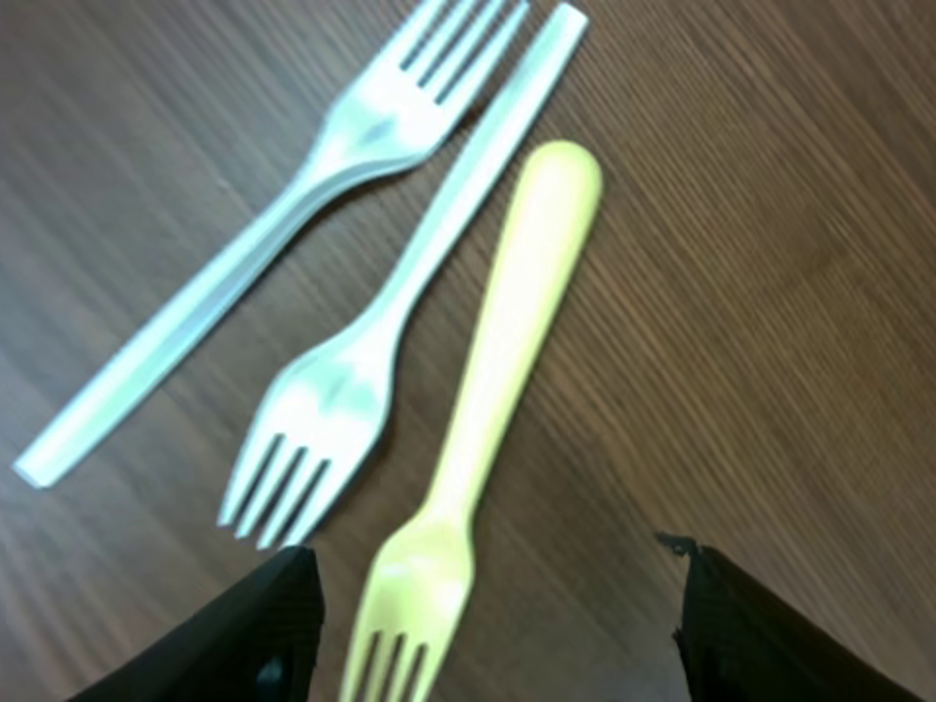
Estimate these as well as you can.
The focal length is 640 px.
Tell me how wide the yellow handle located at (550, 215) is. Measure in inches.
About 0.7 inches.
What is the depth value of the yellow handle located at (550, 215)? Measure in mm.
About 170 millimeters.
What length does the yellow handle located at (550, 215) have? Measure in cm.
About 10.5 centimeters.
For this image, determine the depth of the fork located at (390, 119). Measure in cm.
About 16.8 centimeters.
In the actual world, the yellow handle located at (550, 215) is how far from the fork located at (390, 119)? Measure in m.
About 0.050 meters.
